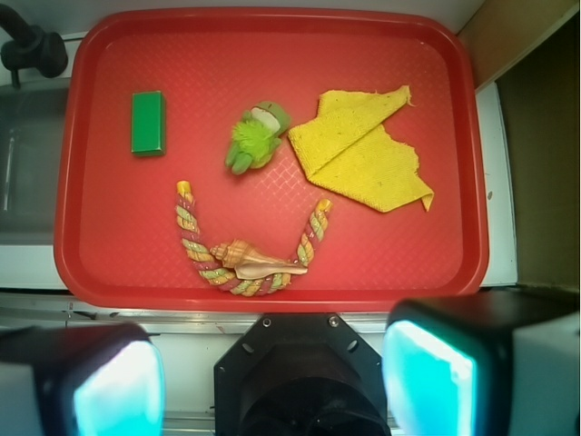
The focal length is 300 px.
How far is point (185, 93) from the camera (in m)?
0.306
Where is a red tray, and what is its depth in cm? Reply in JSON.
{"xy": [273, 294], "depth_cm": 28.0}
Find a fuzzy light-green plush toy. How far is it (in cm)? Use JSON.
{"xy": [257, 138], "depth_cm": 27.3}
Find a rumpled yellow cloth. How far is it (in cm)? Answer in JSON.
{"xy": [368, 154], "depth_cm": 30.1}
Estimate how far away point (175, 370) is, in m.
0.285
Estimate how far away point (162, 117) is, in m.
0.295
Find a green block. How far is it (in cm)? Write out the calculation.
Location: (147, 122)
Endpoints: (148, 92), (148, 155)
Size in the image = 155 - 92 = 63 px
Real size ≈ 6.4 cm
Depth = focal length × real size / size in the image = 300 × 6.4 / 63 = 30.5 cm
